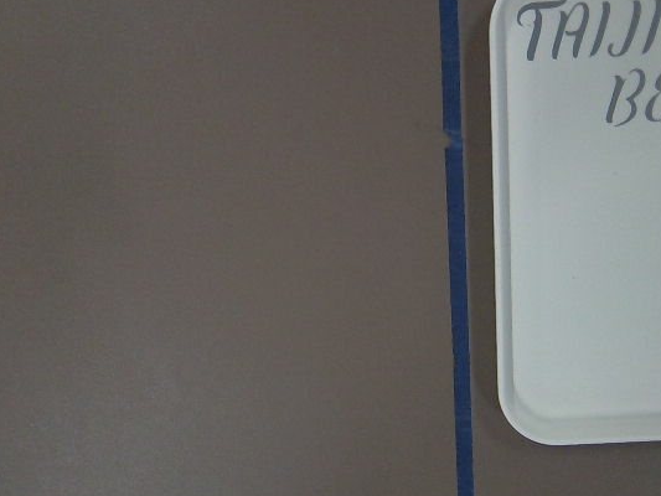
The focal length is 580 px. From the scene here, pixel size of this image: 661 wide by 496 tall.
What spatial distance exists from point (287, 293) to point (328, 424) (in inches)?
3.31

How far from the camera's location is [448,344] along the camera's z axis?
336mm

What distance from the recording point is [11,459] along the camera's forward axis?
364 millimetres

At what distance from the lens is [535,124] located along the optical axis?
31.5 centimetres

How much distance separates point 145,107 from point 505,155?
0.203 meters

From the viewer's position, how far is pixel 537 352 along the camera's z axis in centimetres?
33.1

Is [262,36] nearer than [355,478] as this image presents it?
Yes

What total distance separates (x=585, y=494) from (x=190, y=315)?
0.261m

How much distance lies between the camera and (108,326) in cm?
34.9

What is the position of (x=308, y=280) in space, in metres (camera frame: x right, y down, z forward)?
(-0.013, 0.019, 0.337)

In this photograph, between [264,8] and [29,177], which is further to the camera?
[29,177]

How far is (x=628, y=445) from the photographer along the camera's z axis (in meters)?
0.336

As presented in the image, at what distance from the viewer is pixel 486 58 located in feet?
1.030

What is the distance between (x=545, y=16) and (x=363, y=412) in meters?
0.246

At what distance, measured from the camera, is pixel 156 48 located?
12.81 inches

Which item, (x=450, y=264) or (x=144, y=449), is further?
(x=144, y=449)

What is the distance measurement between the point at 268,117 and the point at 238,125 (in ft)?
0.058

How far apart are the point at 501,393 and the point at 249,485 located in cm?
16.3

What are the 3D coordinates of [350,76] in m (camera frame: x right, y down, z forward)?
(0.011, -0.095, 0.320)

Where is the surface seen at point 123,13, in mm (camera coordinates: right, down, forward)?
(-114, -130, 324)

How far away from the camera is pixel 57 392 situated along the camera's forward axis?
0.356 metres
